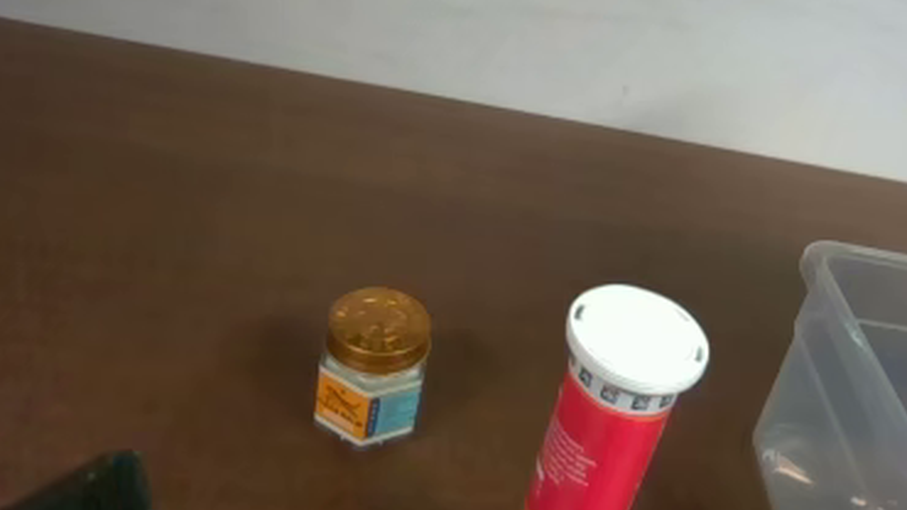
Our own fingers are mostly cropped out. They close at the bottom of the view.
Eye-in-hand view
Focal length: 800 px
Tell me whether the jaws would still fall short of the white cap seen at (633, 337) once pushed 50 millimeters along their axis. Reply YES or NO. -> YES
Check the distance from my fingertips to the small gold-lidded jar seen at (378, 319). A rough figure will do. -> I'd put it at 0.21 meters.
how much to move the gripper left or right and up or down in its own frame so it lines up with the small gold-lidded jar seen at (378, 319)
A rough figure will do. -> It's 0.06 meters left and 0.10 meters down.
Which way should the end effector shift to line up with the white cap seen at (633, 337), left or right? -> The answer is right.
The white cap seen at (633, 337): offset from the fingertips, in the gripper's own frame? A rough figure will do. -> It's 0.02 meters right, 0.03 meters down and 0.08 meters forward.
